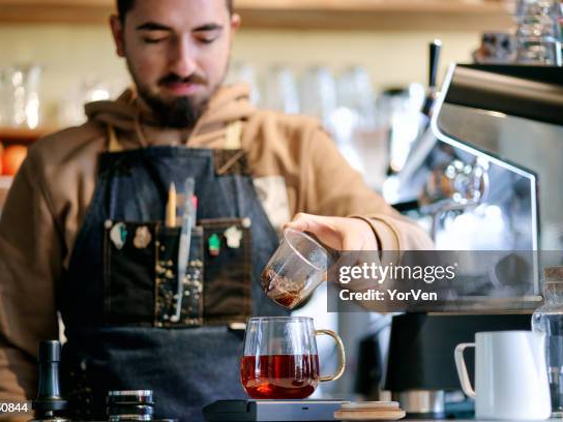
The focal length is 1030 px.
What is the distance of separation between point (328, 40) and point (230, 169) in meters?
1.94

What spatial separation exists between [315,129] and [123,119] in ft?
1.25

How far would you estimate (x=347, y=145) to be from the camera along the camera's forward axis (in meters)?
3.73

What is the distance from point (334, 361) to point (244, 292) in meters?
1.46

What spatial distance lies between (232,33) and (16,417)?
103 cm

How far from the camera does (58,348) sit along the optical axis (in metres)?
1.23

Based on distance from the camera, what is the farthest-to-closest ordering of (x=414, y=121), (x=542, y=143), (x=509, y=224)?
1. (x=414, y=121)
2. (x=509, y=224)
3. (x=542, y=143)

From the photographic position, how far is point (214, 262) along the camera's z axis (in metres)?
1.93

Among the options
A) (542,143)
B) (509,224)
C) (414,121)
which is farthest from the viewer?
(414,121)

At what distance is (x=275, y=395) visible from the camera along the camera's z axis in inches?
47.8

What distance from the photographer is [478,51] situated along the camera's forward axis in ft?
5.97

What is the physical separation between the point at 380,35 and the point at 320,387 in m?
1.41

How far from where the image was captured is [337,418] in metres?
1.06

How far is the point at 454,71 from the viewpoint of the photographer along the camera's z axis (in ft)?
4.66

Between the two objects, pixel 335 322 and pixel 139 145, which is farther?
pixel 335 322

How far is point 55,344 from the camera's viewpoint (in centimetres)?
122

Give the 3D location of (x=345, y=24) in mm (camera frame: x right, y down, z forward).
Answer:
(233, -684, 3768)

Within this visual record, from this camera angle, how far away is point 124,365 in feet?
5.98

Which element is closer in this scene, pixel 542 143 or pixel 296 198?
pixel 542 143

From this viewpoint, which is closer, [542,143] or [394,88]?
[542,143]

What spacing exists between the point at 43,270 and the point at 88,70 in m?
1.94

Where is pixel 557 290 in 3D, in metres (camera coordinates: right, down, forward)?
(0.33, 0.10, 1.24)

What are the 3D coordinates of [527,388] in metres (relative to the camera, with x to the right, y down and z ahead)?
(0.26, 0.19, 1.09)
